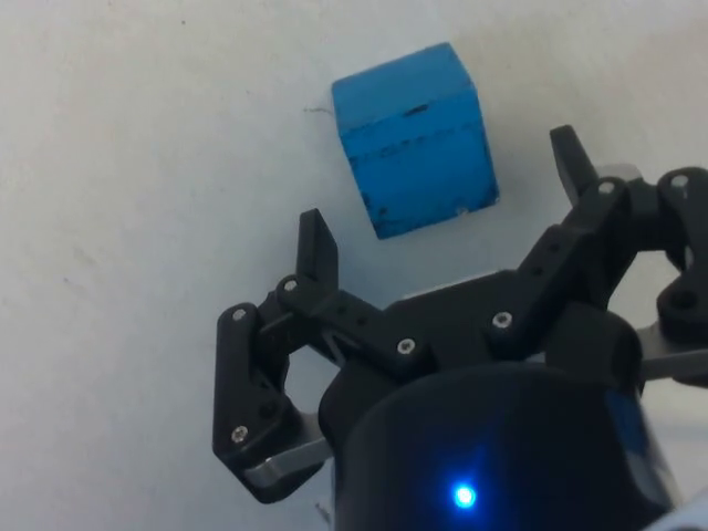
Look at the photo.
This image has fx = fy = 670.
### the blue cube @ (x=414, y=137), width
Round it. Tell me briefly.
The physical width of the blue cube @ (x=414, y=137) comes out to 5 centimeters.

